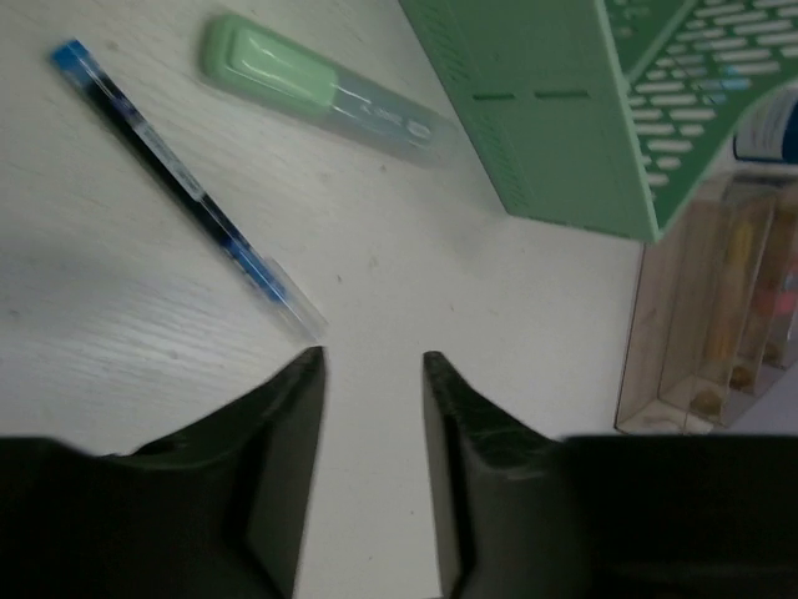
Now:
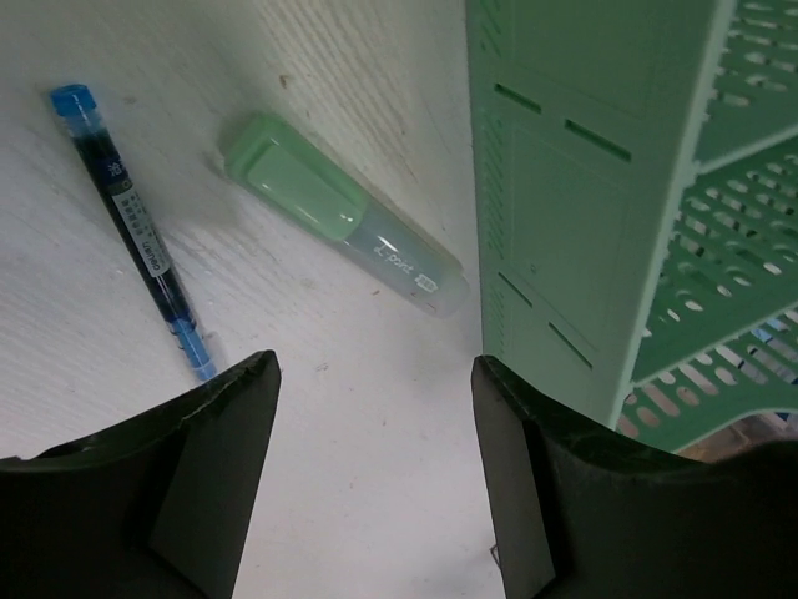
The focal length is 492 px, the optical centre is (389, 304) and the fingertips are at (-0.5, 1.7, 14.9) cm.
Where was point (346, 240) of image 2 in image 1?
[334, 105]
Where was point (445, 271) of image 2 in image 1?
[429, 117]
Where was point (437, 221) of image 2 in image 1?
[398, 78]
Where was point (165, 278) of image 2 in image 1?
[206, 202]
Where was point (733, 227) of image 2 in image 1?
out of view
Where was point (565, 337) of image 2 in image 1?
[553, 92]
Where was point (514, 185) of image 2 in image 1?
out of view
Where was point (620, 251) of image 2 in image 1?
out of view
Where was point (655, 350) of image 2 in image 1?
[632, 38]
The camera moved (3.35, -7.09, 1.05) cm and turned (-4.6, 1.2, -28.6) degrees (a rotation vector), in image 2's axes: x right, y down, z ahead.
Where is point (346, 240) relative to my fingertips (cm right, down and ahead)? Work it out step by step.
Match in image 1: (334, 105)
Lens distortion: small
With the camera's turn undone = (334, 105) rotated by (4.6, -1.2, 28.6) degrees = (438, 54)
Disparity in y = 54 - 240 = -186 px
Pixels from centre = 54 - 304 = -250 px
Depth = (focal length × move down - pixels from centre × move ahead) / disparity = (492 × (-7.09) - (-250) × 1.05) / (-186) = (-3488.28 - (-262.5)) / (-186) = -3225.78 / (-186) = 17.3 cm
Right of the camera = (x - centre x) × depth / focal length = (346 - 389) × 17.3 / 492 = -1.5 cm
Down from the camera = (y - centre y) × depth / focal length = (240 - 304) × 17.3 / 492 = -2.3 cm
From the fingertips = (right, down, depth) - fingertips = (-1.5, -2.3, 17.3) - (-0.5, 1.7, 14.9) = (-1.0, -4.0, 2.4) cm
Between the fingers? no
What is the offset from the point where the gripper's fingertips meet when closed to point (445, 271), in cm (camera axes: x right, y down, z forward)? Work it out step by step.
Match in image 1: (429, 117)
Lens distortion: small
With the camera's turn undone = (429, 117) rotated by (4.6, -1.2, 28.6) degrees = (517, 114)
Disparity in y = 114 - 271 = -157 px
Pixels from centre = 114 - 304 = -190 px
Depth = (focal length × move down - pixels from centre × move ahead) / disparity = (492 × (-7.09) - (-190) × 1.05) / (-157) = (-3488.28 - (-199.5)) / (-157) = -3288.78 / (-157) = 20.9 cm
Right of the camera = (x - centre x) × depth / focal length = (445 - 389) × 20.9 / 492 = 2.4 cm
Down from the camera = (y - centre y) × depth / focal length = (271 - 304) × 20.9 / 492 = -1.4 cm
From the fingertips = (right, down, depth) - fingertips = (2.4, -1.4, 20.9) - (-0.5, 1.7, 14.9) = (2.9, -3.1, 6.0) cm
Between the fingers? no
